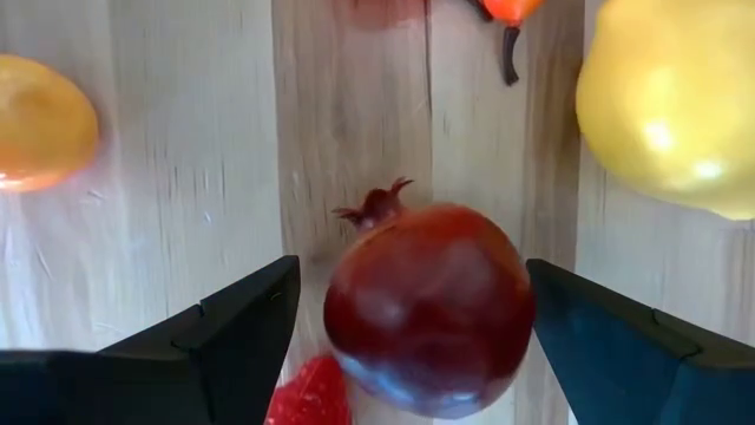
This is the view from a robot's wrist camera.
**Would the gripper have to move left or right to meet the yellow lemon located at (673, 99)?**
right

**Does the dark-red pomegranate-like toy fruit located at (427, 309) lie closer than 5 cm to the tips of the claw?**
Yes.

